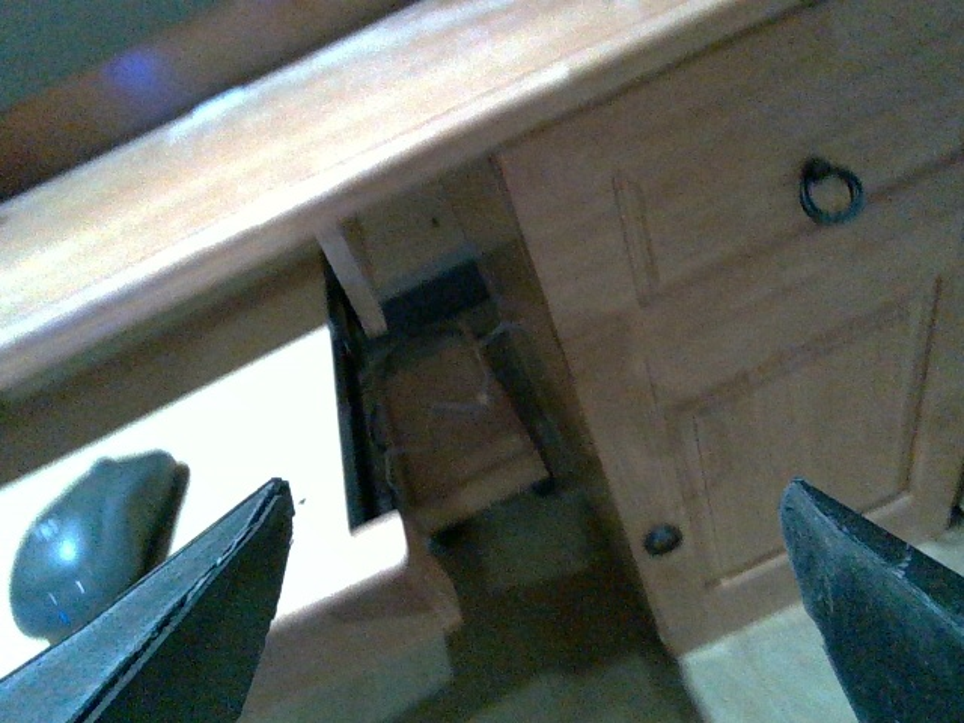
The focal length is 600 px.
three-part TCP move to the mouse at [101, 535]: 161mm to the left, 107mm down, 96mm forward
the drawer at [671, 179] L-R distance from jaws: 107mm to the right
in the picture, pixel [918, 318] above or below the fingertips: above
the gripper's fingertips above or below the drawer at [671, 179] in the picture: below
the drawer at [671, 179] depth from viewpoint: 366mm
